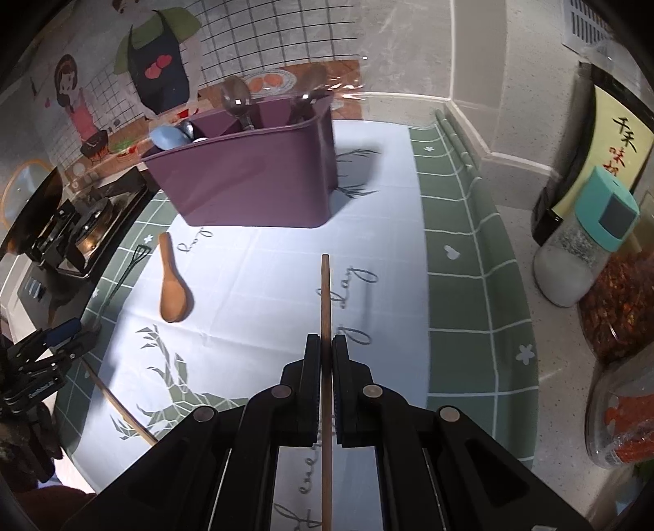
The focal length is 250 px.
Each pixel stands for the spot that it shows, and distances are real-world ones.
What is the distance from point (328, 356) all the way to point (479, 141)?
0.883 ft

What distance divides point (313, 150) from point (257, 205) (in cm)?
7.8

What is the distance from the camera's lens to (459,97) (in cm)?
26.3

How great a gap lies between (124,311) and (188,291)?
95mm

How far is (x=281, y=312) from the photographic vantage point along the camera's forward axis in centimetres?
18.7

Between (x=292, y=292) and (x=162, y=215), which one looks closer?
(x=292, y=292)

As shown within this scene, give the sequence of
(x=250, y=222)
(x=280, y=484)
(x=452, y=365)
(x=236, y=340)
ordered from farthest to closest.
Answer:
(x=250, y=222)
(x=236, y=340)
(x=452, y=365)
(x=280, y=484)

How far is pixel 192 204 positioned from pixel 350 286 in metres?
0.186

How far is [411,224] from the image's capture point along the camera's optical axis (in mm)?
221

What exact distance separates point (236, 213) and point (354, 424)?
0.221m

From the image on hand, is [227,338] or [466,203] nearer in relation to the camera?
[227,338]

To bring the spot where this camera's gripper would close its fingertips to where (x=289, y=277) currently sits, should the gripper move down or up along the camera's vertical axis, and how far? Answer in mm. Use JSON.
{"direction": "up", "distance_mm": 37}

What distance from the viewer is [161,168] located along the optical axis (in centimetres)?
18.9

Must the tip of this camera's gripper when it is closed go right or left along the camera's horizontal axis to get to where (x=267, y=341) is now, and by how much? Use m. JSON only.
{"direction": "left", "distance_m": 0.043}

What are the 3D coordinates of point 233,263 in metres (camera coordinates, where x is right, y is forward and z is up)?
(-0.086, 0.223, 0.014)

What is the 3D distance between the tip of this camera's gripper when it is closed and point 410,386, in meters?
0.063

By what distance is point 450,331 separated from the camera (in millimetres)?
159

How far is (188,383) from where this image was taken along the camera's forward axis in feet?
0.528

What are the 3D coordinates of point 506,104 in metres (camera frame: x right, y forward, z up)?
(0.168, 0.146, 0.161)

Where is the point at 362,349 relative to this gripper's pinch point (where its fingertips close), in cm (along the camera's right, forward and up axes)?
(2.3, 3.4, -1.1)

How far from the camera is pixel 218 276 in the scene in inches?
8.53

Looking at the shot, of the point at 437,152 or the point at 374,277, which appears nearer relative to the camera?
the point at 374,277

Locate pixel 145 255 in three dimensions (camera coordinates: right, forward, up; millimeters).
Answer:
(-223, 253, 28)

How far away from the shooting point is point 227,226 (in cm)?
25.5

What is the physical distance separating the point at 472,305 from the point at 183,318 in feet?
0.782

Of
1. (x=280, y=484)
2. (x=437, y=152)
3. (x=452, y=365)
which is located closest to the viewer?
(x=280, y=484)

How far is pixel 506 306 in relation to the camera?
14.9 centimetres
